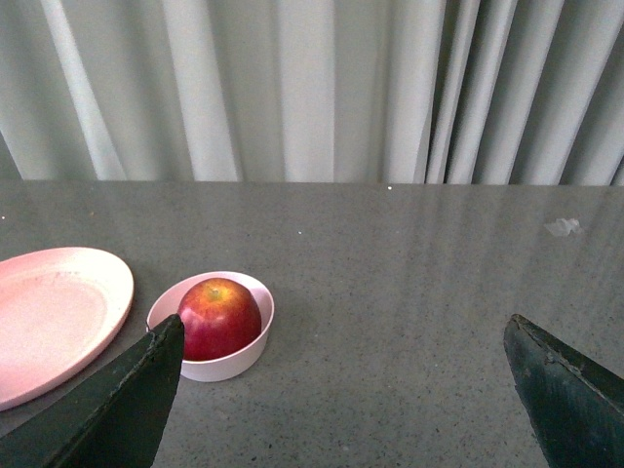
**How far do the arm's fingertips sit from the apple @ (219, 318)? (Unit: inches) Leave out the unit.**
10.0

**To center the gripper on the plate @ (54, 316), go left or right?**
left

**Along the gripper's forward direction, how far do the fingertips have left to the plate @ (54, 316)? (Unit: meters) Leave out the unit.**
0.247

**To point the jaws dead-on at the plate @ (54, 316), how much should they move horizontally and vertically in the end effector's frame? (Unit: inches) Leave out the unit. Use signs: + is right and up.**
-11.5, -8.5

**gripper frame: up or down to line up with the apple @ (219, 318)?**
down

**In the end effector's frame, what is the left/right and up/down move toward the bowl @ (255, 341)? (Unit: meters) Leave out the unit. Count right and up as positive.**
-0.059, -0.185

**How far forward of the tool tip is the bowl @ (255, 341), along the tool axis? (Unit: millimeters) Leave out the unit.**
179

